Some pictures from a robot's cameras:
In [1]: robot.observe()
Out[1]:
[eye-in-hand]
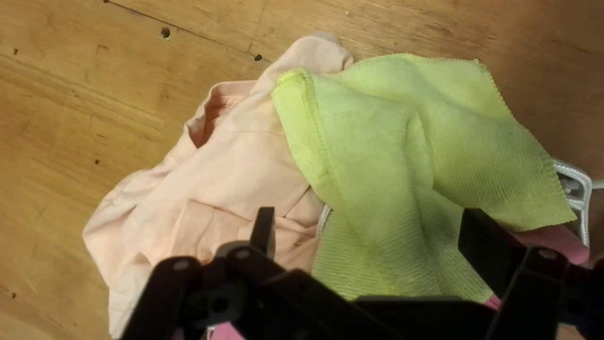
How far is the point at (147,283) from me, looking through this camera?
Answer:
10 centimetres
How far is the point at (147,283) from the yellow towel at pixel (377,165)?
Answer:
12 centimetres
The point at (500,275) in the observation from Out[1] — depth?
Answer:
13 centimetres
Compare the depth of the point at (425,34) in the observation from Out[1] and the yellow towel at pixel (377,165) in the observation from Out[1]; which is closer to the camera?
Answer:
The yellow towel at pixel (377,165) in the observation from Out[1]
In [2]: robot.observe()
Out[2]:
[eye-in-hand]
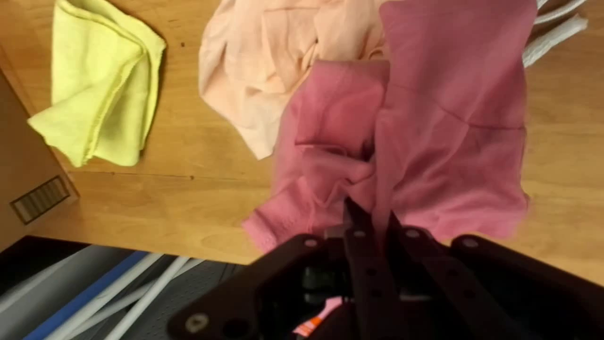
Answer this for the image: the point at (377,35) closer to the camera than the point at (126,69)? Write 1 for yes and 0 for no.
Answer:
1
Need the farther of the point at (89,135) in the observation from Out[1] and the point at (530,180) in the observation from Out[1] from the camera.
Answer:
The point at (89,135) in the observation from Out[1]
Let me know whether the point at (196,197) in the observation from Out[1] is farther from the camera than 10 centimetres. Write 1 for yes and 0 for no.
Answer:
1
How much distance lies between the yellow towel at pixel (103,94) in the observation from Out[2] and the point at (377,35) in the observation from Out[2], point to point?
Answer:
29 centimetres
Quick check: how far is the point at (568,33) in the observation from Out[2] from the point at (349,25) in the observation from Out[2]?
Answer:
16 centimetres
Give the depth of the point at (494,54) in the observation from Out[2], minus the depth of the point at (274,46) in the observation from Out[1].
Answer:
-12 centimetres
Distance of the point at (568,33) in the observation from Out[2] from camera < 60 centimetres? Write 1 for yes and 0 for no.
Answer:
1
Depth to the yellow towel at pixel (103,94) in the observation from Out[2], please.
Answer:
37 centimetres
